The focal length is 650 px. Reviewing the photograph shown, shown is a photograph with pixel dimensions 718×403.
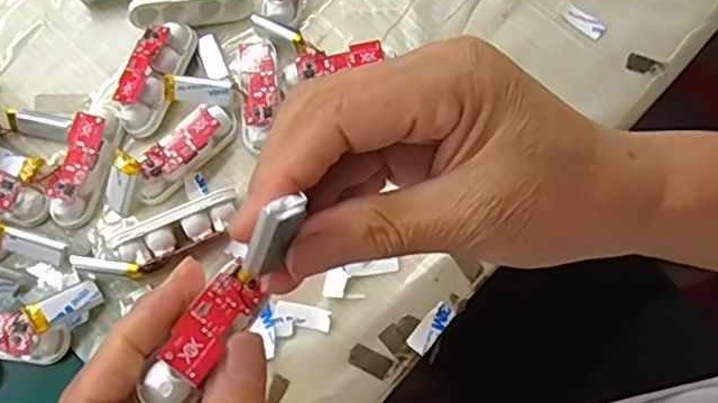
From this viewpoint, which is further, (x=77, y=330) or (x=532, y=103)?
(x=77, y=330)

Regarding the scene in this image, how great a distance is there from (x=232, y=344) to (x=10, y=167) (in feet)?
0.57

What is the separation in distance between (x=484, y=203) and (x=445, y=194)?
0.45 inches

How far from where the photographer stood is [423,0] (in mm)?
355

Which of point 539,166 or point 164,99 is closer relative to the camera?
point 539,166

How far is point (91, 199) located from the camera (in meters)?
0.32

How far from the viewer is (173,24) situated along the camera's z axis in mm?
328

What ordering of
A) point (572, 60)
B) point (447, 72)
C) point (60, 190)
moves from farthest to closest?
point (572, 60), point (60, 190), point (447, 72)

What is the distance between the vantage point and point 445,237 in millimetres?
197

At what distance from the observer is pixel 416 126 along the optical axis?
0.19 m

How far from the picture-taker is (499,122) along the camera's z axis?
0.637 feet

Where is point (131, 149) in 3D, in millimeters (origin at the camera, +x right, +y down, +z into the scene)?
(-117, -27, 329)

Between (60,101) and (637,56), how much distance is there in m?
0.30

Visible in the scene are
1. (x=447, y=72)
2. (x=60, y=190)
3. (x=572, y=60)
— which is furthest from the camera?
(x=572, y=60)

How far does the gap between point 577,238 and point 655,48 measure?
19.2 cm

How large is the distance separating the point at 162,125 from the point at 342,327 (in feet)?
0.45

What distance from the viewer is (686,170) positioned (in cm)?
22.4

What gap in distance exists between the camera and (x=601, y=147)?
0.680ft

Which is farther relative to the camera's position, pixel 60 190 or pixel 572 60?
pixel 572 60

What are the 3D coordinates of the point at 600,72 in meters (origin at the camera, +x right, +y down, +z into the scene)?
(0.127, -0.068, 0.348)

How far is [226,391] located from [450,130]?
4.13 inches

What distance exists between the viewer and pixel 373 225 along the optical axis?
0.642ft

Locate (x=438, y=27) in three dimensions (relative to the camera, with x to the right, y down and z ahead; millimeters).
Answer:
(43, -94, 353)
